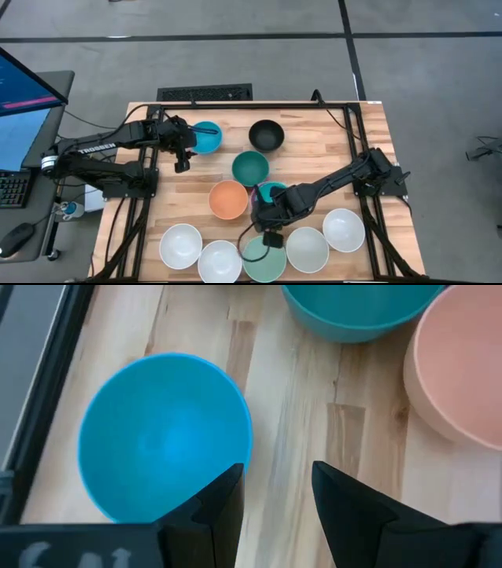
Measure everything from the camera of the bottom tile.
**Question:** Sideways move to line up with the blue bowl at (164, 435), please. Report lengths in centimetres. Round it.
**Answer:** Approximately 11 centimetres to the left.

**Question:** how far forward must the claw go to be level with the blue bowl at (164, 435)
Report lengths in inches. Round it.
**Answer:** 6 inches from the fingertips.

